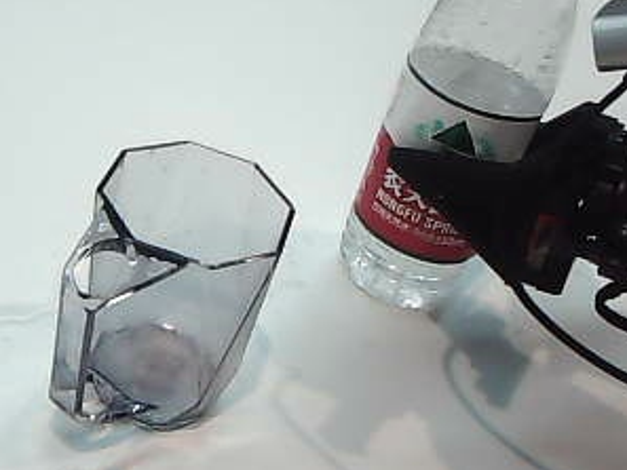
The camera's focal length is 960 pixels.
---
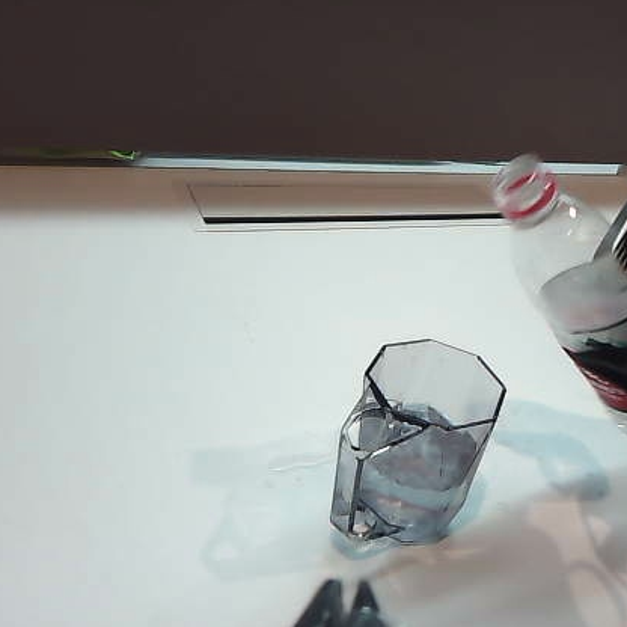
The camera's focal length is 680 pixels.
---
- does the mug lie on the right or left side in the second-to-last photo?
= left
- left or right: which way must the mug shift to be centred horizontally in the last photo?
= left
